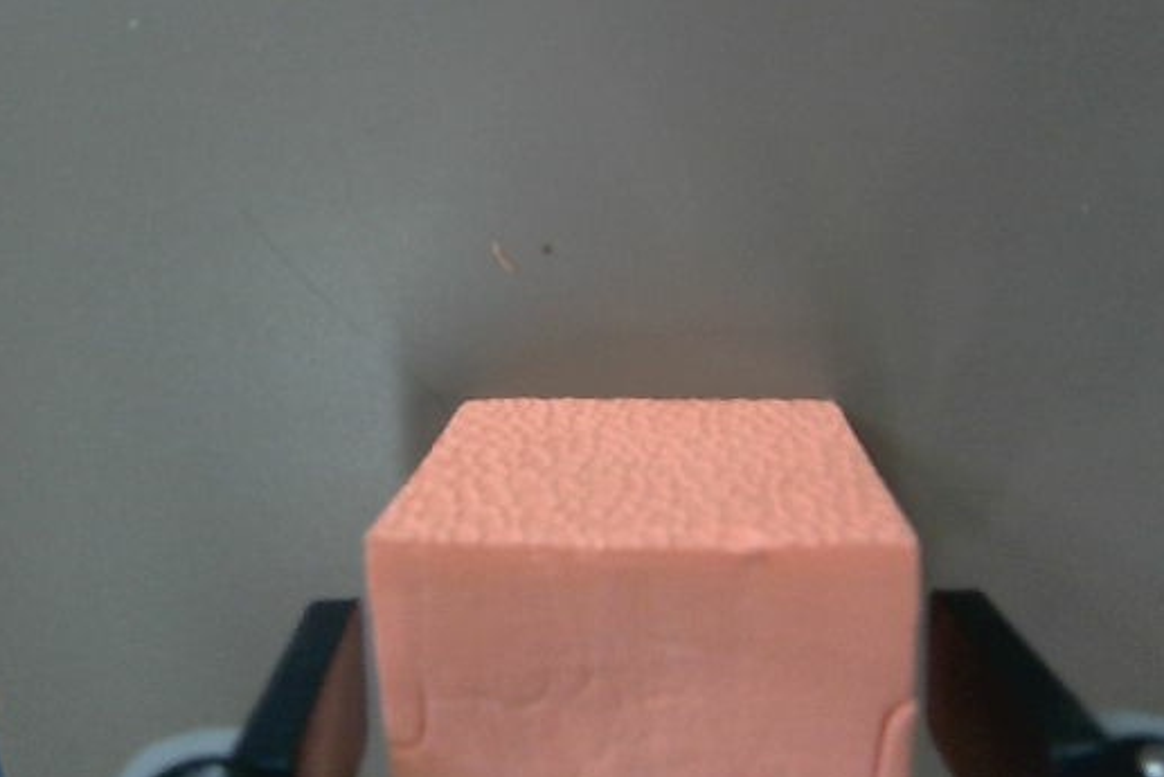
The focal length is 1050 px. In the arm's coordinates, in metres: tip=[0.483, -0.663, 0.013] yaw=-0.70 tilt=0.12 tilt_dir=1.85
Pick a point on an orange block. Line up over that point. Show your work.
Orange block: at (631, 593)
Spot straight below the gripper: (641, 629)
Error right in the image ≈ 0.001 m
Error up in the image ≈ 0.023 m
Image right, in the arm's axes = (cos(yaw), sin(yaw)) = (cos(-0.70), sin(-0.70)) = (0.765, -0.644)
Image up, in the arm's axes = (-sin(yaw), cos(yaw)) = (0.644, 0.765)
Move = error right × image right + error up × image up = 0.001 × (0.765, -0.644) + 0.023 × (0.644, 0.765) = (0.016, 0.017) m
Goal = tip + move = (0.483, -0.663) + (0.016, 0.017) = (0.499, -0.646) m
Distance to move = √(0.016² + 0.017²) = 0.023 m
Lined up before the move (within 0.02 m)? 0.023 ≥ 0.02, so no
